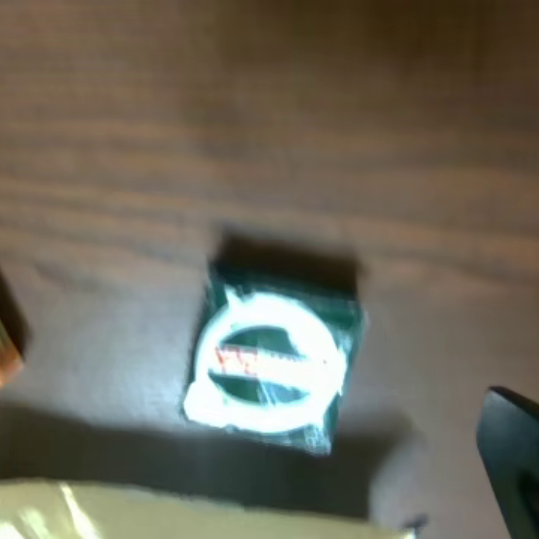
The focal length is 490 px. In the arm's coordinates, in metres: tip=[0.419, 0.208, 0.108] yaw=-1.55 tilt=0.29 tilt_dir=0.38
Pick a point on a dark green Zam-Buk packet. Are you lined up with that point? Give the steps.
Dark green Zam-Buk packet: pixel (282, 331)
Spot straight below the gripper: (241, 325)
Offset right in the picture ~ 0.015 m
Offset up in the picture ~ -0.001 m
Picture right, in the arm's axes = (cos(yaw), sin(yaw)) = (cos(-1.55), sin(-1.55)) = (0.021, -1.000)
Picture up, in the arm's axes = (-sin(yaw), cos(yaw)) = (1.000, 0.021)
Move = offset right * picture right + offset up * picture up = 0.015 * (0.021, -1.000) + (-0.001) * (1.000, 0.021) = (-0.001, -0.015) m
Goal = tip + move = (0.419, 0.208) + (-0.001, -0.015) = (0.418, 0.193) m
Length of the move = sqrt((-0.001)**2 + (-0.015)**2) = 0.015 m
Lined up (within 0.02 m)? 0.015 < 0.02, so yes
